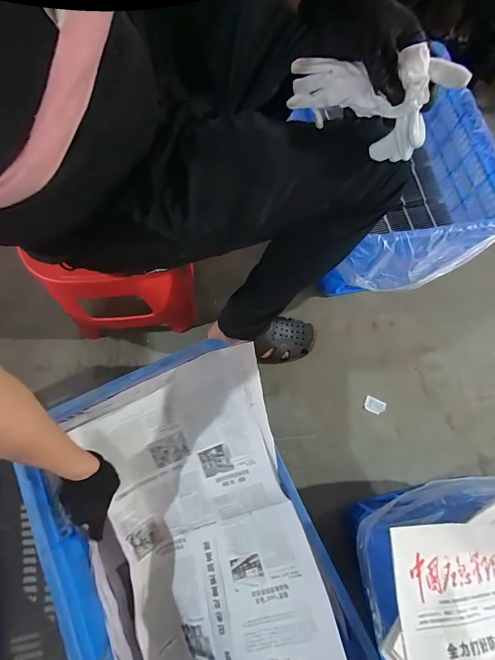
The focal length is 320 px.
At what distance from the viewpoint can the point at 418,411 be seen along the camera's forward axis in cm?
76.2

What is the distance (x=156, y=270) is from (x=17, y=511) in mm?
640

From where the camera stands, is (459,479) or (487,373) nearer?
(459,479)

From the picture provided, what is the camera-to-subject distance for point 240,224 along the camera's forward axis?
43.0 cm

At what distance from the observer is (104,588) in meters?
0.562

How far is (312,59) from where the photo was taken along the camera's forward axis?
0.370m

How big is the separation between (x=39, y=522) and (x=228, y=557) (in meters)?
0.320

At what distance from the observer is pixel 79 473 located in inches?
18.53

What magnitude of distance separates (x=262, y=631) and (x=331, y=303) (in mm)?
663

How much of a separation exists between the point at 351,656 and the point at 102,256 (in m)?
0.690

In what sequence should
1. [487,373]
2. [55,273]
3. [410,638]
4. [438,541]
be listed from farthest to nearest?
[487,373]
[55,273]
[438,541]
[410,638]

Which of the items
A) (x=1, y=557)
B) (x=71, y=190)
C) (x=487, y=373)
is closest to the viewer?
(x=71, y=190)

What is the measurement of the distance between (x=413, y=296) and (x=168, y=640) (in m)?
0.903

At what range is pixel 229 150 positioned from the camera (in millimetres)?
383

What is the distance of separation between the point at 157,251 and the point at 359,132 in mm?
298

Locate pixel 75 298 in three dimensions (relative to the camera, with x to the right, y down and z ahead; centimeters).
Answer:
(-32.0, -5.9, 60.0)

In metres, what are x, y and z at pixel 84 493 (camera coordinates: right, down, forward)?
(-0.272, 0.274, 0.539)

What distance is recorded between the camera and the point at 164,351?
2.590 feet

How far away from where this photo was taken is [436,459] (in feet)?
2.406

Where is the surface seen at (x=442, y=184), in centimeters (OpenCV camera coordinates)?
(46.9, -35.0, 77.6)

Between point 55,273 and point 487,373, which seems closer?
point 55,273

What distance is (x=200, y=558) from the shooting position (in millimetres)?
599

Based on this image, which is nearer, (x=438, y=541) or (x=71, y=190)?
(x=71, y=190)
